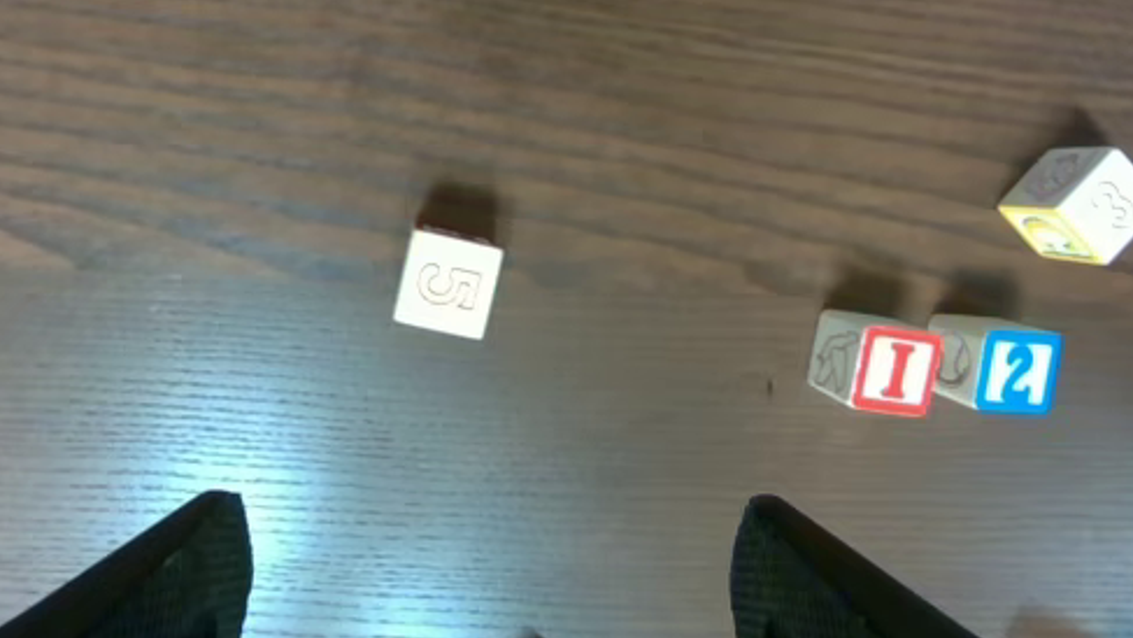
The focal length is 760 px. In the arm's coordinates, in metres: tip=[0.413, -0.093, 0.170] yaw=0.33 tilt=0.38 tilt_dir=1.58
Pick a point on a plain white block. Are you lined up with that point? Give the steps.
Plain white block: at (450, 273)
Spot straight below the gripper: (425, 325)
Offset right in the image: about 0.008 m
Offset up in the image: about 0.016 m
Image right, in the arm's axes = (cos(yaw), sin(yaw)) = (cos(0.33), sin(0.33)) = (0.946, 0.324)
Image up, in the arm's axes = (-sin(yaw), cos(yaw)) = (-0.324, 0.946)
Move = offset right * image right + offset up * image up = 0.008 * (0.946, 0.324) + 0.016 * (-0.324, 0.946) = (0.002, 0.018) m
New position = tip + move = (0.413, -0.093) + (0.002, 0.018) = (0.415, -0.075) m
Length of the move = sqrt(0.002^2 + 0.018^2) = 0.018 m
Lined up (within 0.02 m)? 0.018 < 0.02, so yes
